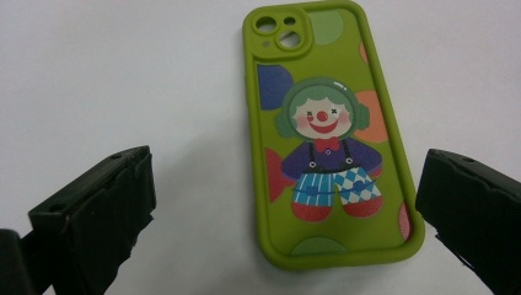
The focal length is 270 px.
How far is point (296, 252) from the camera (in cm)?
11.9
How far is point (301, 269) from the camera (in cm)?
11.8
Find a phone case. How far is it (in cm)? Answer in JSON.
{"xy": [339, 219], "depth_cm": 12.3}
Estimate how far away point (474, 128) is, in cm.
14.4
